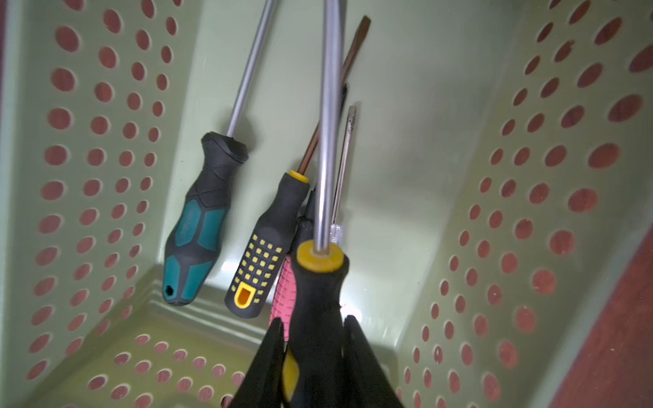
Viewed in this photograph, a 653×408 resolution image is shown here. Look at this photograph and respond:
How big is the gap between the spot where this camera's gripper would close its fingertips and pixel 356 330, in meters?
0.024

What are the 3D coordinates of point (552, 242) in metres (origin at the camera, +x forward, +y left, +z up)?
(0.085, -0.088, -0.014)

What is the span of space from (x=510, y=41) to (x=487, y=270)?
0.125m

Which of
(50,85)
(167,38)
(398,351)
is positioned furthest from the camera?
(398,351)

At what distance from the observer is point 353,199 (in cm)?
15.5

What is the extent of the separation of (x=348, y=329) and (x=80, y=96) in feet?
0.475

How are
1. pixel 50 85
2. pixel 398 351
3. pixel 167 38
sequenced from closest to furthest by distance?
1. pixel 50 85
2. pixel 167 38
3. pixel 398 351

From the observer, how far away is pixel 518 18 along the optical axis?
5.18 inches

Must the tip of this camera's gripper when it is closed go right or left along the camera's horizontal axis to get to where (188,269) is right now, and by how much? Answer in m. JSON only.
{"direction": "left", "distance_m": 0.081}

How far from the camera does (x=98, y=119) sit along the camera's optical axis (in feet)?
0.363

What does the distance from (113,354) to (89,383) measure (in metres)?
0.018

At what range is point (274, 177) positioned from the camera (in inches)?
6.20

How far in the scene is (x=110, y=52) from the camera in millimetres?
107

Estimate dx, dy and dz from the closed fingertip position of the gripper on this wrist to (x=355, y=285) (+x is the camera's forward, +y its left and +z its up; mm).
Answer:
(68, -26, -5)

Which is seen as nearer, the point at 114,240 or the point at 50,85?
the point at 50,85

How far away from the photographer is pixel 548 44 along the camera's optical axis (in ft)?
0.358

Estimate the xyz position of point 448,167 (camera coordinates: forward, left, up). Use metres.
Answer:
(0.147, -0.084, 0.020)

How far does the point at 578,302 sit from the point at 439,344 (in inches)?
2.80

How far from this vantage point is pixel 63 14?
0.089 meters

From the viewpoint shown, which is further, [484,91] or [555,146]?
[484,91]

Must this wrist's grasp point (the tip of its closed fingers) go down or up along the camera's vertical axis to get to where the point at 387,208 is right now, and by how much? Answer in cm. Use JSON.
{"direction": "up", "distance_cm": 4.6}

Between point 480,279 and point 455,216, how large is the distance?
1.66 inches

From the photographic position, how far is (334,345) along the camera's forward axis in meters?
0.071

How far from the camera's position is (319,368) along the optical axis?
0.066 m

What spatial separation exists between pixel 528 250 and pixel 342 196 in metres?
0.095

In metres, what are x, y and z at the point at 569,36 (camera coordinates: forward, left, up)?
(0.100, -0.110, 0.067)

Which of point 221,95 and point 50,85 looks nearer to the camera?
point 50,85
